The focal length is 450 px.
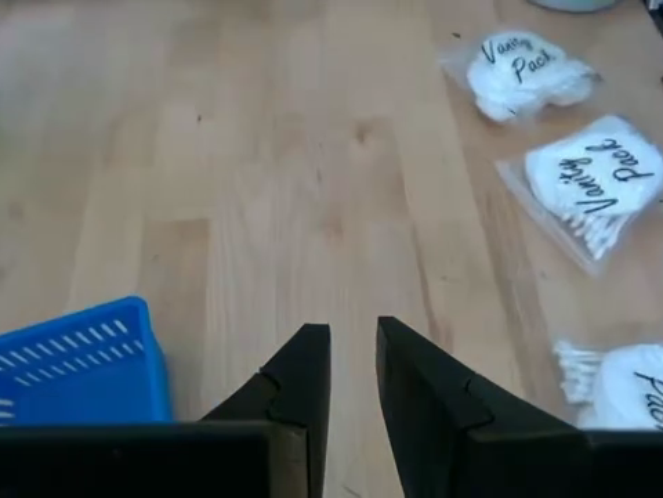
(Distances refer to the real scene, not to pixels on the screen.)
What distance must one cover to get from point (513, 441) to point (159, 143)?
345mm

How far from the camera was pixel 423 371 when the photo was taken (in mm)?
76

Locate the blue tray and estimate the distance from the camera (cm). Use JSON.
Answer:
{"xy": [44, 381], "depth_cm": 25.7}

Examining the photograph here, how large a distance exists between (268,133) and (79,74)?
0.18 meters

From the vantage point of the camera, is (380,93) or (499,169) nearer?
(499,169)

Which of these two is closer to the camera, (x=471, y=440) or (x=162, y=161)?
(x=471, y=440)

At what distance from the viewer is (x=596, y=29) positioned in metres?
0.38

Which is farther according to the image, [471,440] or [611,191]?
[611,191]

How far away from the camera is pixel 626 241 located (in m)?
0.30

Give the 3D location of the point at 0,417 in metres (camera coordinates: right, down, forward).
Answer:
(-0.188, 0.096, 0.242)

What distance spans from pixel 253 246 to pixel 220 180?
62 mm

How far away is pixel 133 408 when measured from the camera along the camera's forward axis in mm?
252

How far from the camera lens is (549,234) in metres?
0.30

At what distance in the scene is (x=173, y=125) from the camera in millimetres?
349

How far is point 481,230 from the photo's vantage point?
0.992 feet

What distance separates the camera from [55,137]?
0.35 metres

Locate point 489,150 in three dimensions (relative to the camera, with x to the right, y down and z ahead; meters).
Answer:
(0.115, -0.072, 0.331)

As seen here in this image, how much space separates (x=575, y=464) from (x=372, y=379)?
228mm
